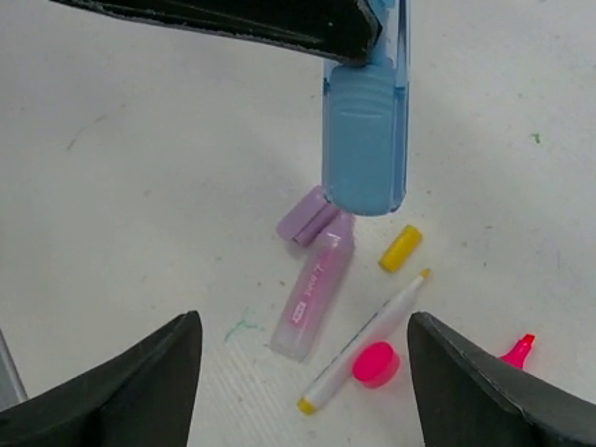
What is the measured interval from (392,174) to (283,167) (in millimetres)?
235

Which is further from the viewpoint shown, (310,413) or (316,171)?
(316,171)

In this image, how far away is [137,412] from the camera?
91 millimetres

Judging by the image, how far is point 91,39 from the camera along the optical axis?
1.616ft

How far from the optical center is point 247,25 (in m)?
0.142

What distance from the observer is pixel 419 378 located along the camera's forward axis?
133 mm

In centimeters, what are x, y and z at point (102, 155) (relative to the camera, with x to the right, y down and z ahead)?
(-15.7, -5.5, 43.2)

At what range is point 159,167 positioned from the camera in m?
0.411

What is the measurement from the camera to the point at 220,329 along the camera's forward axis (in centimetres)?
34.4

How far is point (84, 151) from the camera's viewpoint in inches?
17.29

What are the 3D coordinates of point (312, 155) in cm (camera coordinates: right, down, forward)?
(1.0, -4.8, 37.7)

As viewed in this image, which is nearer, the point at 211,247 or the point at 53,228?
the point at 211,247

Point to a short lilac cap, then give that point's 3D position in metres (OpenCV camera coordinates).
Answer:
(305, 216), at (0.005, -0.005, 0.341)

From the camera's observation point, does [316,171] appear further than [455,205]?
Yes

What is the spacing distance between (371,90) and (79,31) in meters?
0.447

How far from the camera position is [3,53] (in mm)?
521

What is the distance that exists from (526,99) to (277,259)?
7.70 inches

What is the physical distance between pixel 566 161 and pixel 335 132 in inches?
9.31
